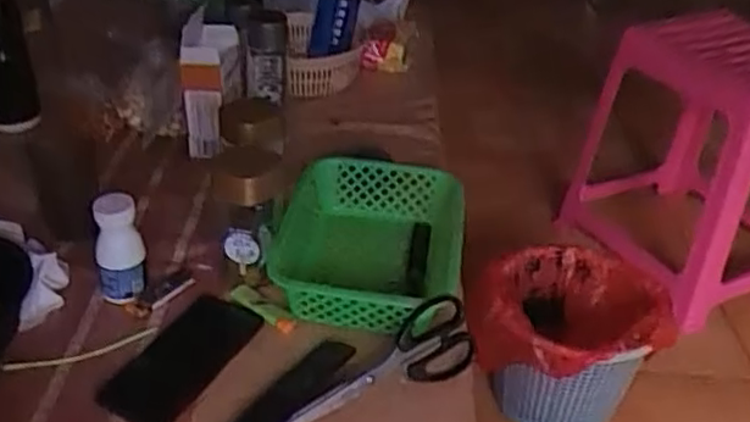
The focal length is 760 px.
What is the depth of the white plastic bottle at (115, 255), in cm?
75.9
